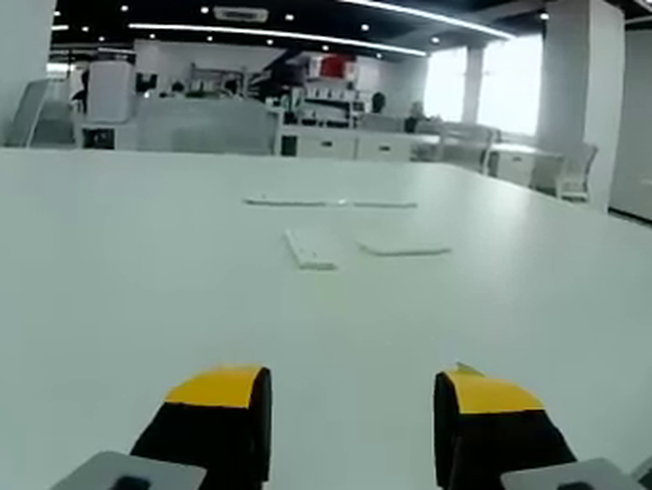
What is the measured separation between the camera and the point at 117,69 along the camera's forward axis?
6.938 feet

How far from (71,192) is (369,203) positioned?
1.680ft

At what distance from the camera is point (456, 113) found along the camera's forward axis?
5.568 m

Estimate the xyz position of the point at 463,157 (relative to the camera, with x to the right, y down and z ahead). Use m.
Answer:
(0.993, -0.609, 2.751)

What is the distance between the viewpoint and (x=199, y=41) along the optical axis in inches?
198.02

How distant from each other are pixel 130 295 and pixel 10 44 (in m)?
3.021

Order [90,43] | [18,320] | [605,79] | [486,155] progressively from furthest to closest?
1. [90,43]
2. [605,79]
3. [486,155]
4. [18,320]

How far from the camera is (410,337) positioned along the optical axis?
0.285 meters

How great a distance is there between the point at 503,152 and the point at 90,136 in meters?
3.032

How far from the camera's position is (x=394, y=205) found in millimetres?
692

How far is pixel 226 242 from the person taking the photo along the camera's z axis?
1.467 ft

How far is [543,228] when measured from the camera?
1.995ft

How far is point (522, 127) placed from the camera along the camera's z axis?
517.8 centimetres

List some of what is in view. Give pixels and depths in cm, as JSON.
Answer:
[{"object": "white table", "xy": [88, 299], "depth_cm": 28.0}]

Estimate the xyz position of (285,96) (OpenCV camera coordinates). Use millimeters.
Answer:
(-598, -2128, 5571)

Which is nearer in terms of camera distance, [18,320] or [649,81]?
[18,320]

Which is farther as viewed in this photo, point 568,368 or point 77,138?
point 77,138

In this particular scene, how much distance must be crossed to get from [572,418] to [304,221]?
43.1 centimetres
